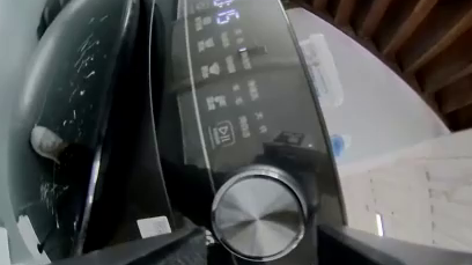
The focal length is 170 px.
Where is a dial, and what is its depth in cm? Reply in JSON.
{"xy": [259, 213], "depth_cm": 10.9}
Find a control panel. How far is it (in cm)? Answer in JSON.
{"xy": [237, 100], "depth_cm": 13.1}
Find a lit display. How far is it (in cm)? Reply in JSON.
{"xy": [225, 9], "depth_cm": 14.0}
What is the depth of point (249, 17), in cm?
13.7
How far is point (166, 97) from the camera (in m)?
0.136
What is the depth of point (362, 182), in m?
3.507
